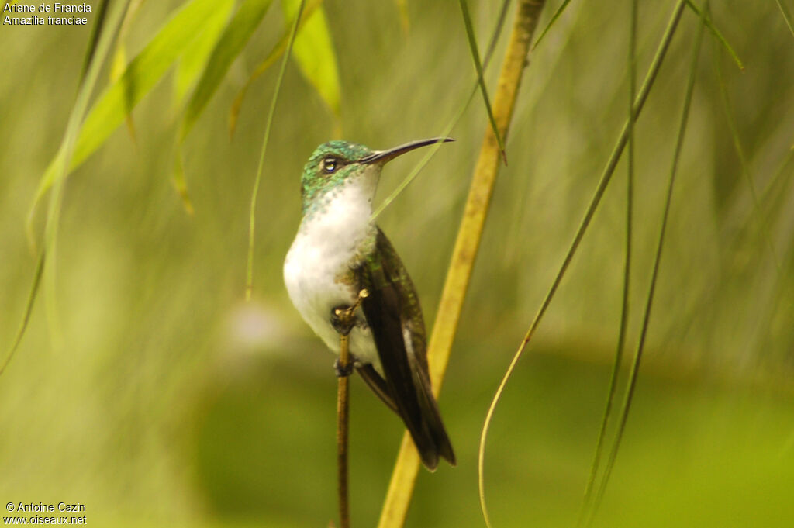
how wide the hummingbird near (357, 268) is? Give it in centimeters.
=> 2.6 centimeters, roughly.
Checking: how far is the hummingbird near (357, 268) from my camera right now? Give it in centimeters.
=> 24.3 centimeters from the camera.
